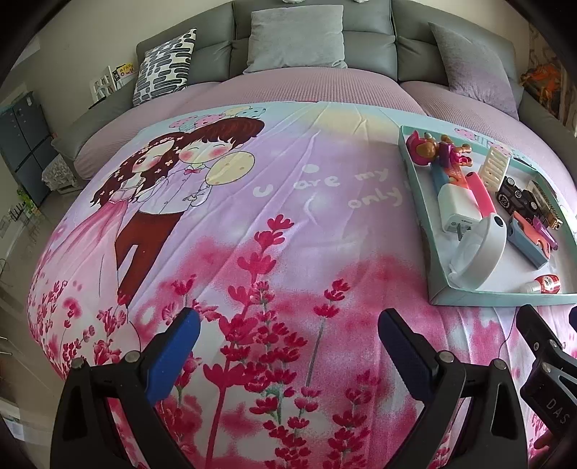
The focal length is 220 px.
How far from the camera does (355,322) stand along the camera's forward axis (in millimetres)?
136

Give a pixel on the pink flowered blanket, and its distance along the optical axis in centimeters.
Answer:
(223, 216), 20.8 centimeters

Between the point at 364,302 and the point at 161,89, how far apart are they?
121.2cm

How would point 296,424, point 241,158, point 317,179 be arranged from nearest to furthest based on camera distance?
point 296,424 < point 317,179 < point 241,158

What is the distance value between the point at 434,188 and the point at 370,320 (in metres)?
0.171

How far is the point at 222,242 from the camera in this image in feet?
0.622

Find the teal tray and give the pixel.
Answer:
[505, 298]

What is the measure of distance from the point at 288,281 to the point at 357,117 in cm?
30.7

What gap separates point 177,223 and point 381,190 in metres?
0.215

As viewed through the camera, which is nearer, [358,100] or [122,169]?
[122,169]

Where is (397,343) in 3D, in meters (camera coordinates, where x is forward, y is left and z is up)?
(0.086, -0.050, -0.043)

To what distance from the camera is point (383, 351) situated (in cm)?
12.0

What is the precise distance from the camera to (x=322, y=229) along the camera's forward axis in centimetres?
18.7

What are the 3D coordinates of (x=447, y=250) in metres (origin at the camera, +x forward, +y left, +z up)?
(0.157, -0.140, -0.001)

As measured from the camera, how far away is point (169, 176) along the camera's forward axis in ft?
0.882

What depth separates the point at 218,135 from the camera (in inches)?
12.27

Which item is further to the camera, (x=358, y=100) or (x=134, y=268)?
(x=358, y=100)

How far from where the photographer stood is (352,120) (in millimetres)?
302

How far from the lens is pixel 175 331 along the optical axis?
0.084 metres
